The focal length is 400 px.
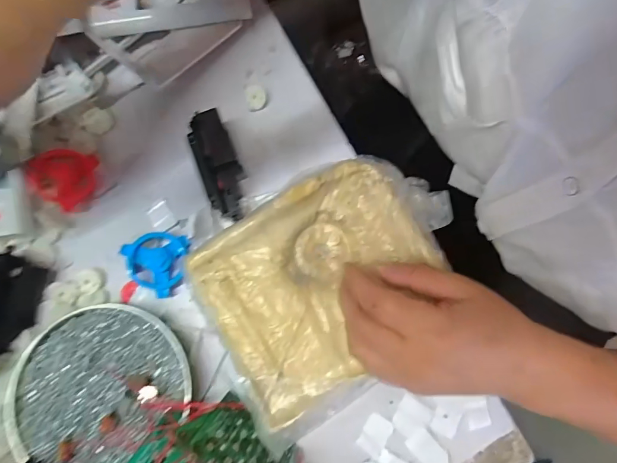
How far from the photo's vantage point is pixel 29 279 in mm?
333

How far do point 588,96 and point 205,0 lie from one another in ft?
1.066

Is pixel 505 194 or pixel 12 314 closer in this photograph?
pixel 505 194

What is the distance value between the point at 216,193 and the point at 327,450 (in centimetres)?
22.7

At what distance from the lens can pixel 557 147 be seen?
0.782 ft

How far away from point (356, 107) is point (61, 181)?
2.777 feet

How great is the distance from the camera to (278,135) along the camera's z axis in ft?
1.225

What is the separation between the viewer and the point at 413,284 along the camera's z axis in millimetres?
275

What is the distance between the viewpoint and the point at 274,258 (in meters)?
0.327

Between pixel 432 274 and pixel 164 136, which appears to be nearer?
pixel 432 274

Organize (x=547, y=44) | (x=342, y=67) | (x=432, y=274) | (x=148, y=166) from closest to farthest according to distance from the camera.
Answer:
(x=547, y=44)
(x=432, y=274)
(x=148, y=166)
(x=342, y=67)

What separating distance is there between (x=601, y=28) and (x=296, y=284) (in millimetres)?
243

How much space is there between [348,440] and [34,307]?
0.914ft

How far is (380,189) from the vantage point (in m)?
0.331

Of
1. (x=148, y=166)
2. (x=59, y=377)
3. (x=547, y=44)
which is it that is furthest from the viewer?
(x=148, y=166)

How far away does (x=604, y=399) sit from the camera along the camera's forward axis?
0.261 metres

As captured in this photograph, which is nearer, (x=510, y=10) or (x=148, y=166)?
(x=510, y=10)

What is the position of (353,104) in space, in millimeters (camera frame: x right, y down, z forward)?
(118, -337, 1069)

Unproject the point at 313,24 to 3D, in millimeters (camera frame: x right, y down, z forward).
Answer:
(13, -514, 989)

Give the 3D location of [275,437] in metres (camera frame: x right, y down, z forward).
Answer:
(-0.024, 0.150, 0.298)

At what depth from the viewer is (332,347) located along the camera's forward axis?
0.310m

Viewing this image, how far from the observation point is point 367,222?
32.8 centimetres
